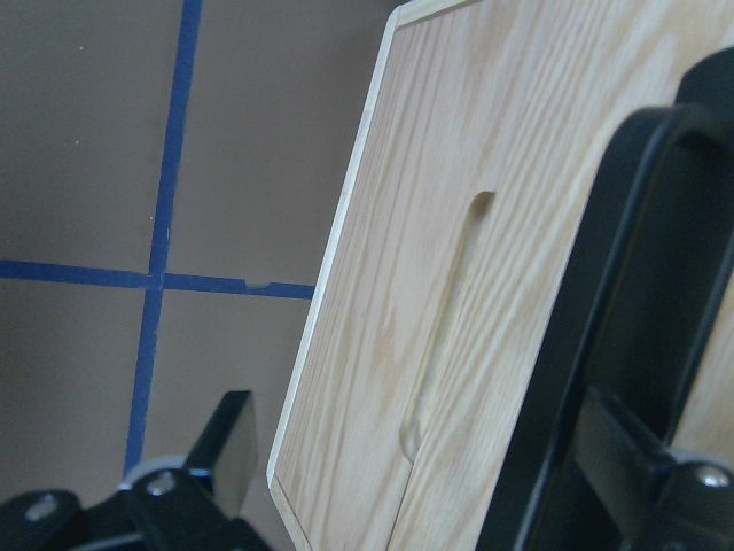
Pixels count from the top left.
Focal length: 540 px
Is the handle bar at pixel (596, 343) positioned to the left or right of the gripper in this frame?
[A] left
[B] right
B
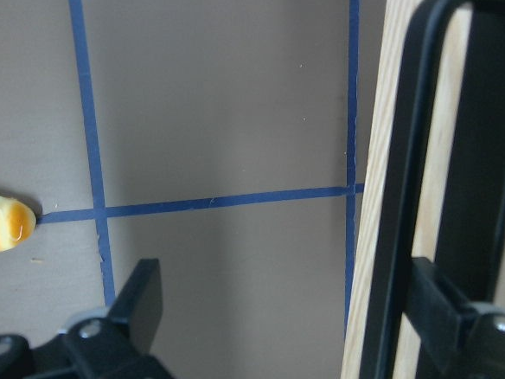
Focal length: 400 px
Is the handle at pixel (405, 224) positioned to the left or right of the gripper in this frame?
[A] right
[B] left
A
